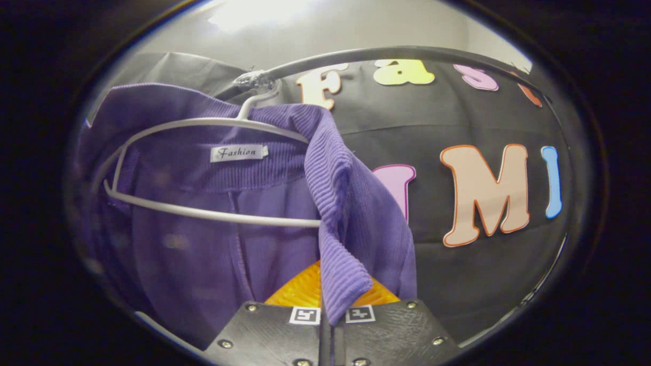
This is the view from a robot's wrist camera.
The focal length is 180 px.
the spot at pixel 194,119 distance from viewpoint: 11.6 cm.
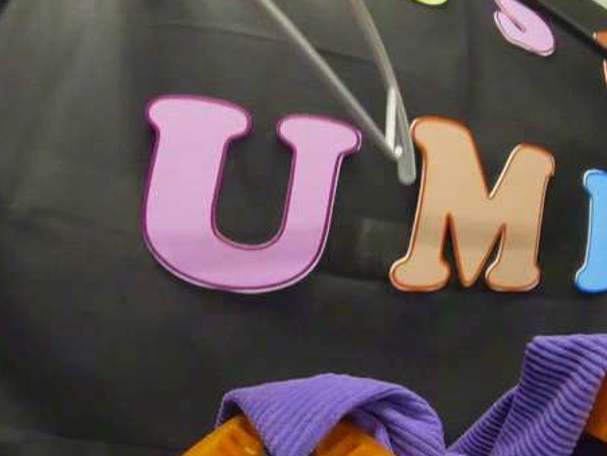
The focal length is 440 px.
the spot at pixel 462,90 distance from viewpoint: 65.6 cm.
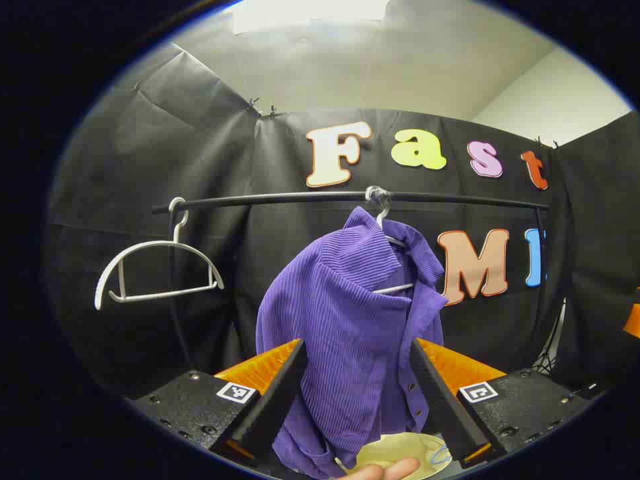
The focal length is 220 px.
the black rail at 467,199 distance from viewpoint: 32.0 cm.
